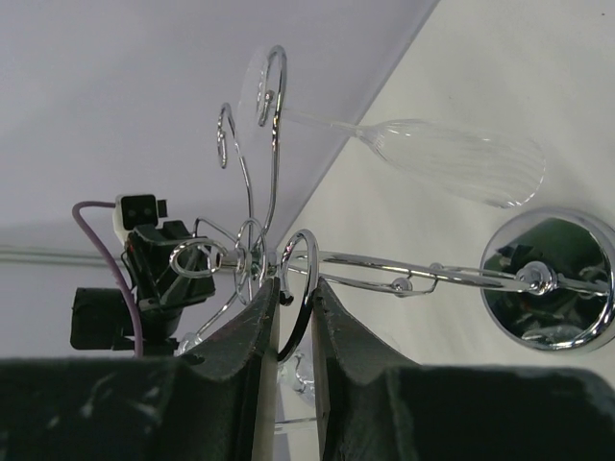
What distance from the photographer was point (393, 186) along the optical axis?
2.052ft

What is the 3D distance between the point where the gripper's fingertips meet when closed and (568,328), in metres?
0.329

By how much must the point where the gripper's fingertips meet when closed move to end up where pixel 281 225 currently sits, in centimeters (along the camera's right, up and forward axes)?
(-6.9, 4.3, 88.7)

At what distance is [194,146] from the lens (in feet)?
2.511

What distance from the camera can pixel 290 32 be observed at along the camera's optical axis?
24.11 inches

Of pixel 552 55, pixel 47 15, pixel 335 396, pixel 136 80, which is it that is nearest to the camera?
pixel 335 396

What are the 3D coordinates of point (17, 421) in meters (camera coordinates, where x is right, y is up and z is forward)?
(-0.023, -0.015, 0.030)

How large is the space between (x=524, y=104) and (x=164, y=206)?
44.3cm

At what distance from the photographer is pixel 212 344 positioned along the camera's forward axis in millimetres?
83

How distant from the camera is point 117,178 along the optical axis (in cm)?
79.3

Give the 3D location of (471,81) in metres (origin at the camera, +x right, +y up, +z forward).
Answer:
(0.220, 0.205, 0.502)

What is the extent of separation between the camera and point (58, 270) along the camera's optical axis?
935 mm

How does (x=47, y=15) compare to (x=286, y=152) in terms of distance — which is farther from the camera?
(x=286, y=152)

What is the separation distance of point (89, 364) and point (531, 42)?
53.5cm

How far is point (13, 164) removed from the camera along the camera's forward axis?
0.719 m

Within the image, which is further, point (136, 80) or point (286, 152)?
point (286, 152)

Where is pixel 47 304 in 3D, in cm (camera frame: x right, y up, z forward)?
(-61.4, -16.8, 88.0)

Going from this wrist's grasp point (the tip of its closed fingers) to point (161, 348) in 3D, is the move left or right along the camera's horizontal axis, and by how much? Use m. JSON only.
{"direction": "left", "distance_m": 0.166}

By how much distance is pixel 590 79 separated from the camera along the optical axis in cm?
36.9

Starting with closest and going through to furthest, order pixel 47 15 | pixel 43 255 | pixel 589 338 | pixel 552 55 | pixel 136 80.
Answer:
pixel 589 338, pixel 552 55, pixel 47 15, pixel 136 80, pixel 43 255

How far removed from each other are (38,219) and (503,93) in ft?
3.101

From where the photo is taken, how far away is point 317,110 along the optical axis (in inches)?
29.49

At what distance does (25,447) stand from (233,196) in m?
0.898

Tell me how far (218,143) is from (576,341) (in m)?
0.637

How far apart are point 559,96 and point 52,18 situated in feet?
2.195

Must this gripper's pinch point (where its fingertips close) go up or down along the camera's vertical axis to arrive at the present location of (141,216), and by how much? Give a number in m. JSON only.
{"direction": "up", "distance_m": 0.040}
